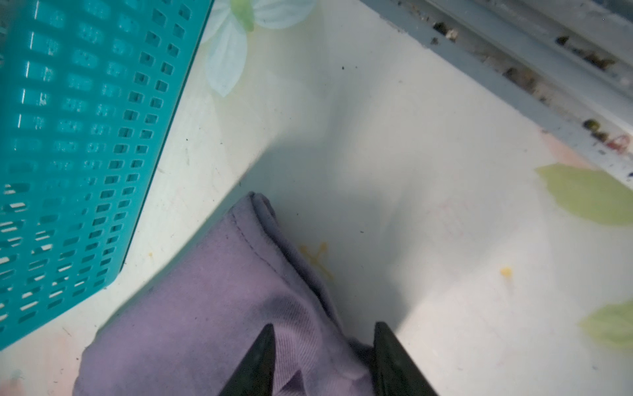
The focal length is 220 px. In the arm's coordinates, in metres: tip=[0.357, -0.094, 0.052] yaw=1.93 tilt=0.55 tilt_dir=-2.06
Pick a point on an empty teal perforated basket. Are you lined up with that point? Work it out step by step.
Empty teal perforated basket: pixel (68, 137)
Going straight down, the gripper lands at: (344, 290)
Gap right in the picture ≈ -0.127 m
Gap up in the picture ≈ 0.080 m
Picture right, in the arm's axes = (cos(yaw), sin(yaw)) = (cos(1.93), sin(1.93)) = (-0.352, 0.936)
Picture up, in the arm's axes = (-sin(yaw), cos(yaw)) = (-0.936, -0.352)
Move = gap right · picture right + gap up · picture up = -0.127 · (-0.352, 0.936) + 0.080 · (-0.936, -0.352) = (-0.030, -0.147) m
New position = tip + move = (0.357, -0.094) + (-0.030, -0.147) = (0.327, -0.241) m
Length of the move = √((-0.030)² + (-0.147)²) = 0.150 m
Lined up (within 0.02 m)? 0.150 ≥ 0.02, so no
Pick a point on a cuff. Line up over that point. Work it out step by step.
Cuff: pixel (223, 291)
Going straight down, the gripper lands at: (344, 290)
Gap right in the picture ≈ -0.072 m
Gap up in the picture ≈ -0.003 m
Picture right, in the arm's axes = (cos(yaw), sin(yaw)) = (cos(1.93), sin(1.93)) = (-0.352, 0.936)
Picture up, in the arm's axes = (-sin(yaw), cos(yaw)) = (-0.936, -0.352)
Move = gap right · picture right + gap up · picture up = -0.072 · (-0.352, 0.936) + (-0.003) · (-0.936, -0.352) = (0.028, -0.066) m
New position = tip + move = (0.357, -0.094) + (0.028, -0.066) = (0.385, -0.160) m
Length of the move = √(0.028² + (-0.066)²) = 0.072 m
Lined up before moving (within 0.02 m)? 0.072 ≥ 0.02, so no
